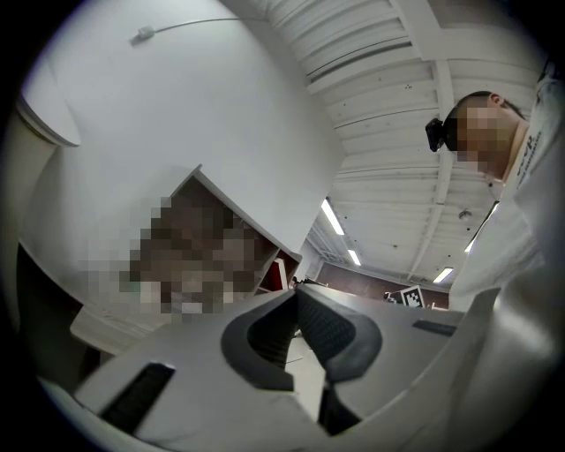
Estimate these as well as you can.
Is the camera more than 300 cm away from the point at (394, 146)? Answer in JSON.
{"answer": false}
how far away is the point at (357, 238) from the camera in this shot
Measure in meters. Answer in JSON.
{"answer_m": 3.450}
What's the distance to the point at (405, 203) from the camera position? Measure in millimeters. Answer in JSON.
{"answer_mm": 1723}
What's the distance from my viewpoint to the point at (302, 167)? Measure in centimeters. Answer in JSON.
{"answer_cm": 108.6}
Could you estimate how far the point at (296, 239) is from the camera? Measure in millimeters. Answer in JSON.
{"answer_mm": 1126}
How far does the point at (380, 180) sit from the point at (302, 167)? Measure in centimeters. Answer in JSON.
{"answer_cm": 140.4}
